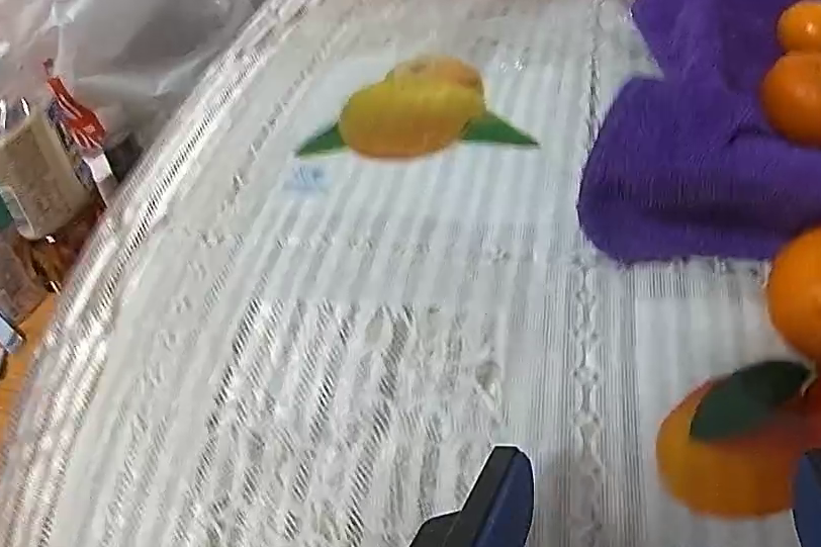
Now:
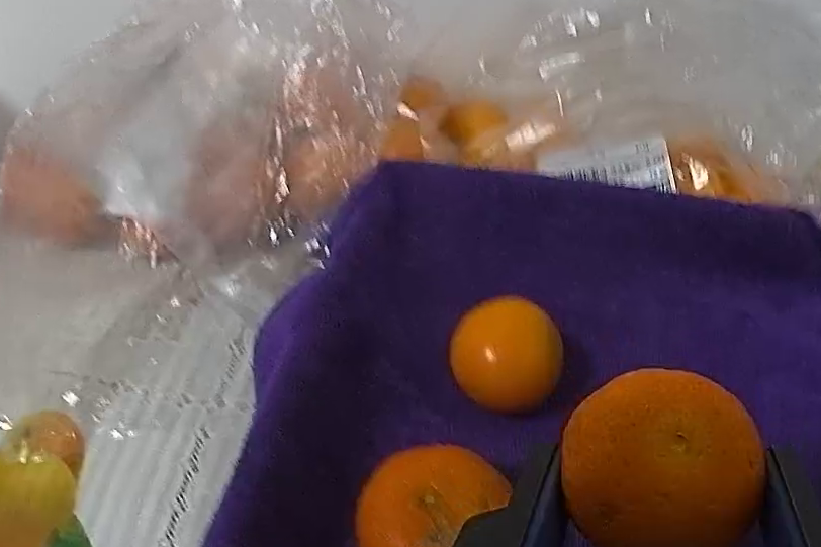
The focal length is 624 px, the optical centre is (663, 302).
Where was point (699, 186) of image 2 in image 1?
out of view
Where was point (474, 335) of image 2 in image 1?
[797, 18]
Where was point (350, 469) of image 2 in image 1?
[734, 78]
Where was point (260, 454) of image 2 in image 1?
[710, 41]
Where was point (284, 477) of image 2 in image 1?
[721, 58]
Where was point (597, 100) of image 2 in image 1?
out of view
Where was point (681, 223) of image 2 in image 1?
out of view
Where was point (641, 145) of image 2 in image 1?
out of view
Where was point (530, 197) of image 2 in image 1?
out of view
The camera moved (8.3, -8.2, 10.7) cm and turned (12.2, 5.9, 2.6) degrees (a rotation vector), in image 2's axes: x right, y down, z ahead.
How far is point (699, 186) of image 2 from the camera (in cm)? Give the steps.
Same point in image 1: out of view, so can't triangulate
Depth by eye ≈ 26.0 cm
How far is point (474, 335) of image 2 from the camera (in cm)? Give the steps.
Same point in image 1: (797, 18)
Lens distortion: too large to triangulate
Depth by eye ≈ 17.2 cm
